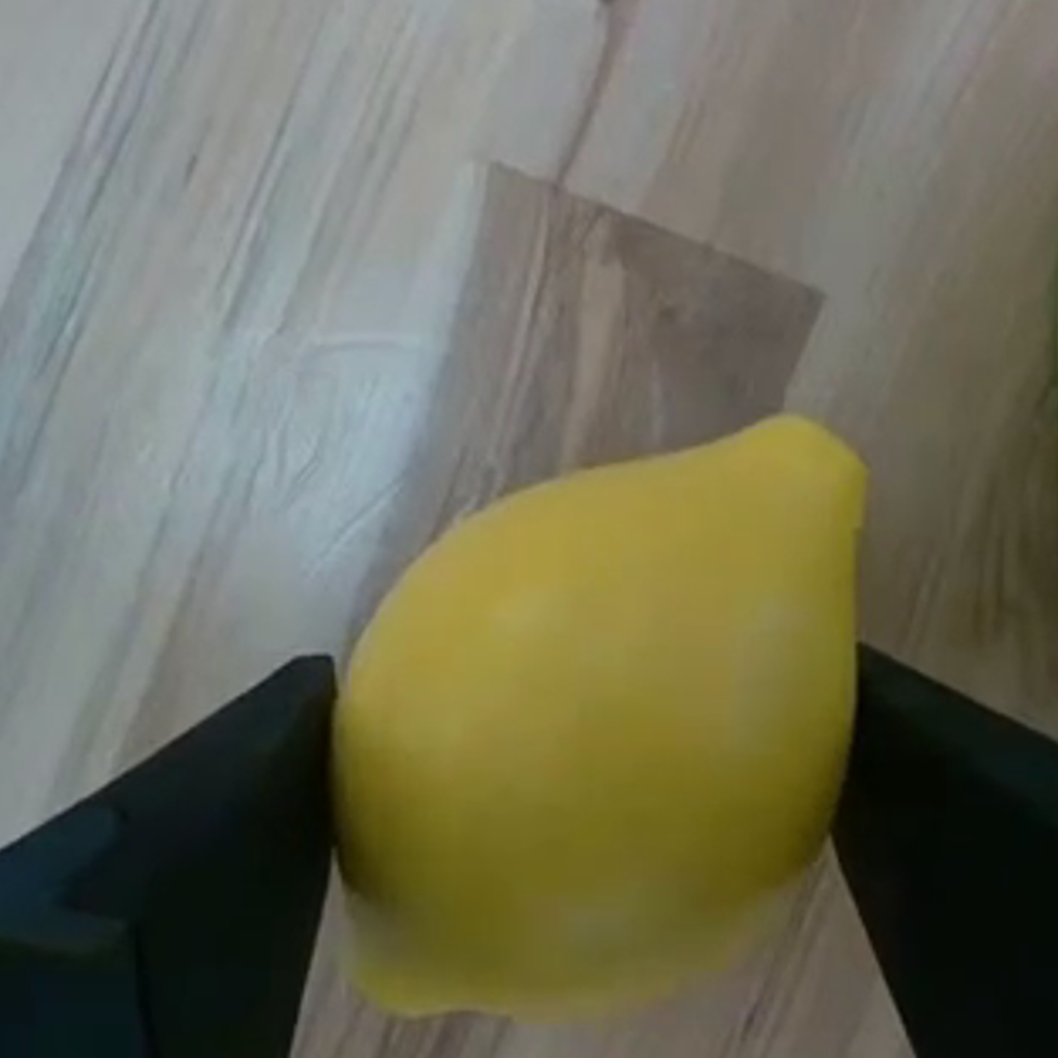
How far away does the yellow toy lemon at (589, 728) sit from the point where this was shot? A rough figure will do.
8 cm
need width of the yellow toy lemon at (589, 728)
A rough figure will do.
4 cm
